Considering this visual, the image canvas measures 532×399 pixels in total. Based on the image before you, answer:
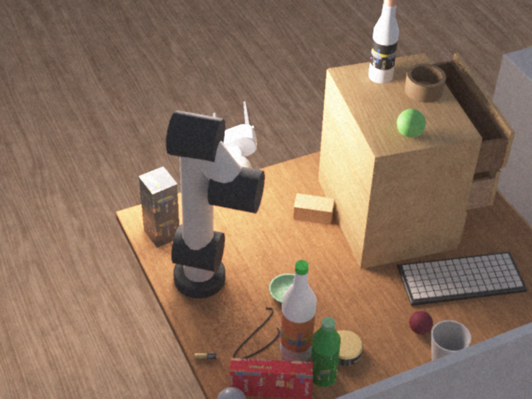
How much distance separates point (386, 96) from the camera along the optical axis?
2422 mm

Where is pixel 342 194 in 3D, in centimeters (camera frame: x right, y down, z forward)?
(19.8, -1.2, 256.6)

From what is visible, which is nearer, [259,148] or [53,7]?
[259,148]

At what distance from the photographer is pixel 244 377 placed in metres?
2.19

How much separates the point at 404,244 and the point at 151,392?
1225 mm

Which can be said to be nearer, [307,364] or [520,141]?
[307,364]

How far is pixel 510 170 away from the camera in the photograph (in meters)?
3.95

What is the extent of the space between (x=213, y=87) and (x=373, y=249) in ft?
7.19

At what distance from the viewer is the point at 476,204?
249.6 cm

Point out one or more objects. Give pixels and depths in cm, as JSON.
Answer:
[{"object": "box", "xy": [160, 206], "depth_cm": 246.9}]

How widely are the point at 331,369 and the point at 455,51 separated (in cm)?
287.4

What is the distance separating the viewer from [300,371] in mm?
2184

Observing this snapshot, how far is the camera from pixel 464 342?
7.516 ft

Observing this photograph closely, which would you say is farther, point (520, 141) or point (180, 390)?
point (520, 141)

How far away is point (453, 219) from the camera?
98.14 inches

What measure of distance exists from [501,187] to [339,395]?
2.03m

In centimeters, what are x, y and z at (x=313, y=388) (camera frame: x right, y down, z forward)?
(10.9, 43.3, 226.0)

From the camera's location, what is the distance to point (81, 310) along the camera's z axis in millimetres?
3574
